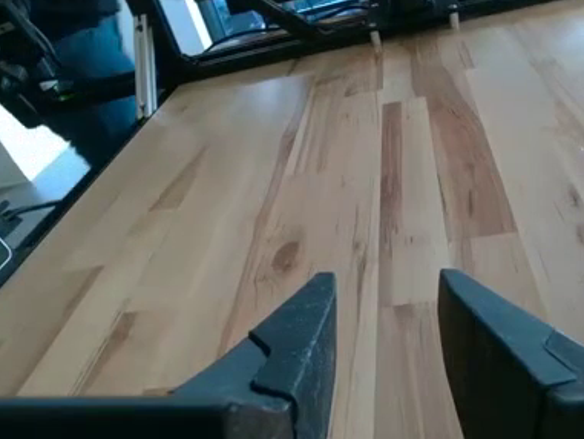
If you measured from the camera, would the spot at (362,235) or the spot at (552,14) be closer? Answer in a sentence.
Comparing the spot at (362,235) with the spot at (552,14), the nearer to the camera is the spot at (362,235).
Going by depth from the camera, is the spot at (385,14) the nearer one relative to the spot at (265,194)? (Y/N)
N
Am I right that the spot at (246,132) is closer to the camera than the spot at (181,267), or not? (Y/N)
N
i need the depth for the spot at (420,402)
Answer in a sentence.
In this image, the depth of the spot at (420,402) is roughly 228 mm.
